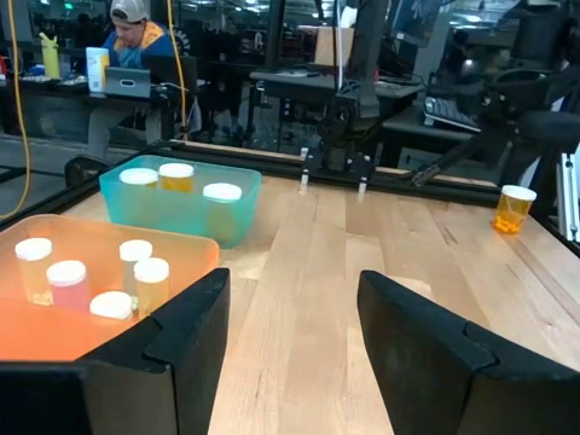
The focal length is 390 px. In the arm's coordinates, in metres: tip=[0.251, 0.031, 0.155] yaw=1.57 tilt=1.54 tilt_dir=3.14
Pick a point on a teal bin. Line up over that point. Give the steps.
Teal bin: pixel (145, 206)
Spot straight below the gripper: below the picture
Gap right in the picture ≈ -0.139 m
Gap up in the picture ≈ 0.350 m
Picture right, in the arm's axes = (cos(yaw), sin(yaw)) = (cos(1.57), sin(1.57)) = (0.001, 1.000)
Picture up, in the arm's axes = (-sin(yaw), cos(yaw)) = (-1.000, 0.001)
Move = gap right × picture right + gap up × picture up = -0.139 × (0.001, 1.000) + 0.350 × (-1.000, 0.001) = (-0.350, -0.139) m
Goal = tip + move = (0.251, 0.031) + (-0.350, -0.139) = (-0.099, -0.108) m
Length of the move = √((-0.350)² + (-0.139)²) = 0.377 m
Lined up already (within 0.02 m)? 0.377 ≥ 0.02, so no
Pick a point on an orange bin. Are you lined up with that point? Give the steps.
Orange bin: pixel (6, 328)
Spot straight below the gripper: below the picture
Gap right in the picture ≈ -0.171 m
Gap up in the picture ≈ 0.123 m
Picture right, in the arm's axes = (cos(yaw), sin(yaw)) = (cos(1.57), sin(1.57)) = (0.001, 1.000)
Picture up, in the arm's axes = (-sin(yaw), cos(yaw)) = (-1.000, 0.001)
Move = gap right × picture right + gap up × picture up = -0.171 × (0.001, 1.000) + 0.123 × (-1.000, 0.001) = (-0.123, -0.171) m
Goal = tip + move = (0.251, 0.031) + (-0.123, -0.171) = (0.128, -0.140) m
Length of the move = √((-0.123)² + (-0.171)²) = 0.211 m
Lined up (within 0.02 m)? 0.211 ≥ 0.02, so no
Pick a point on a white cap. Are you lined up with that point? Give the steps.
White cap: pixel (33, 248)
Spot straight below the gripper: below the picture
Gap right in the picture ≈ -0.188 m
Gap up in the picture ≈ 0.193 m
Picture right, in the arm's axes = (cos(yaw), sin(yaw)) = (cos(1.57), sin(1.57)) = (0.001, 1.000)
Picture up, in the arm's axes = (-sin(yaw), cos(yaw)) = (-1.000, 0.001)
Move = gap right × picture right + gap up × picture up = -0.188 × (0.001, 1.000) + 0.193 × (-1.000, 0.001) = (-0.193, -0.188) m
Goal = tip + move = (0.251, 0.031) + (-0.193, -0.188) = (0.058, -0.157) m
Length of the move = √((-0.193)² + (-0.188)²) = 0.269 m
Lined up (within 0.02 m)? 0.269 ≥ 0.02, so no
